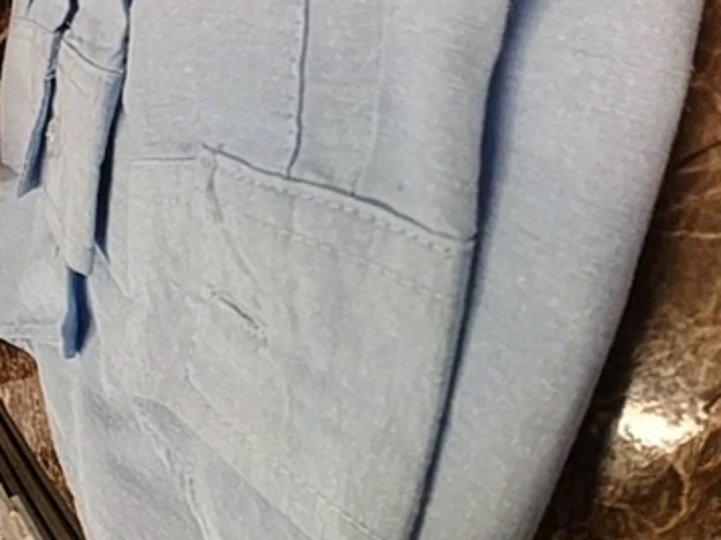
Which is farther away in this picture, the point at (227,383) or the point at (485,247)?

the point at (227,383)

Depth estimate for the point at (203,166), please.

132 millimeters

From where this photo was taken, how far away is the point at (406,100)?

91 millimeters

